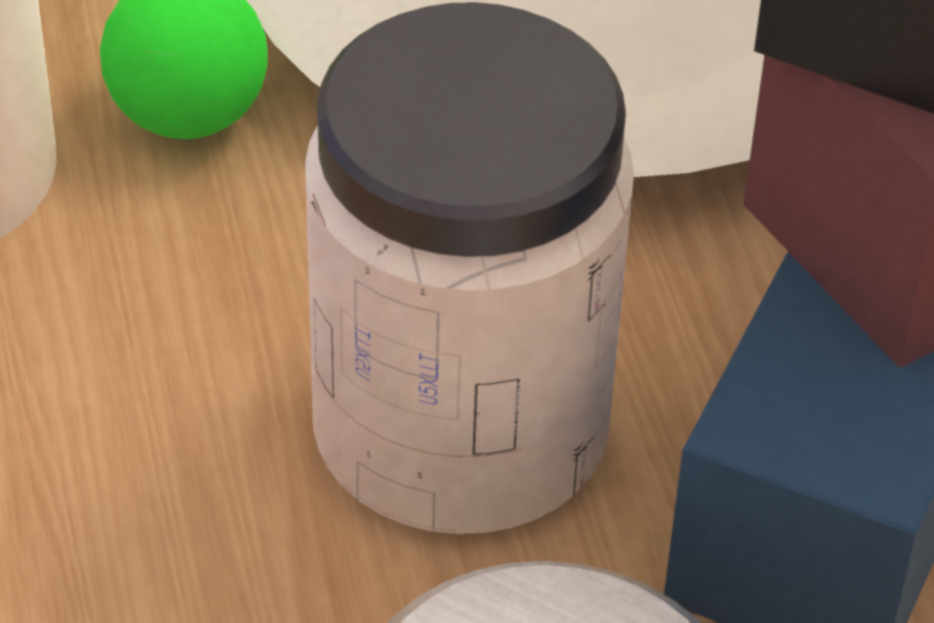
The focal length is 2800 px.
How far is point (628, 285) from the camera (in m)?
0.697
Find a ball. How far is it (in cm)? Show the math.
Pixel: (183, 63)
Opposite edges: (101, 69), (266, 69)
Span in the image = 266 - 101 = 165 px
Physical span ~ 4.1 cm
Depth = focal length * physical span / span in the image = 2800 * 4.1 / 165 = 69.6 cm
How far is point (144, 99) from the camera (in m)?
0.702
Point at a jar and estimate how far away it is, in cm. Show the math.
Pixel: (466, 265)
Opposite edges: (308, 267), (624, 267)
Span in the image = 624 - 308 = 316 px
Physical span ~ 6.8 cm
Depth = focal length * physical span / span in the image = 2800 * 6.8 / 316 = 60.3 cm
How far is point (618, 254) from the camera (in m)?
0.598
